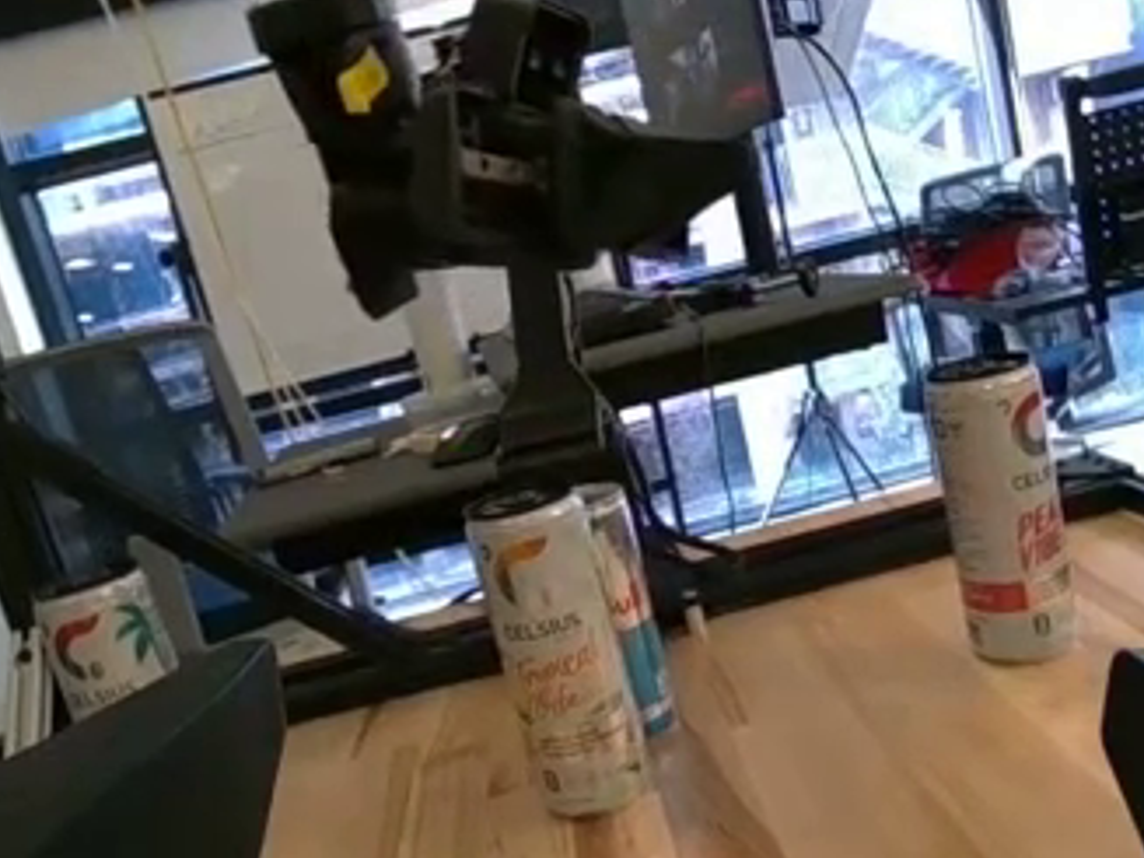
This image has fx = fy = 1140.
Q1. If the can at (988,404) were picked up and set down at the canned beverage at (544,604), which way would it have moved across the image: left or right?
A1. left

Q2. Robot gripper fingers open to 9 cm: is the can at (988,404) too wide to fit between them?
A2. no

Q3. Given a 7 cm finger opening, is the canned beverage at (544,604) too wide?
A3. no

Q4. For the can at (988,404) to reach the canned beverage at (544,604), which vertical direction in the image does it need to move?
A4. down

